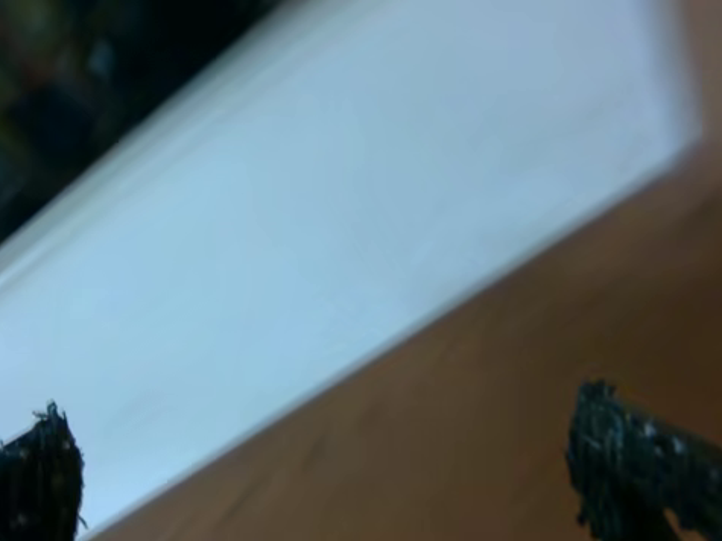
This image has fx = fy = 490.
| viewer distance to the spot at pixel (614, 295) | 525 mm |
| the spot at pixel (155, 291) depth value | 507 mm |
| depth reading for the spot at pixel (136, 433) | 609 mm |
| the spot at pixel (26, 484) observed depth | 74 mm |
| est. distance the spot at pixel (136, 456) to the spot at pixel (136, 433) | 45 mm |
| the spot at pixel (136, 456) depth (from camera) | 631 mm |
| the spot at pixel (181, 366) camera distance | 570 mm |
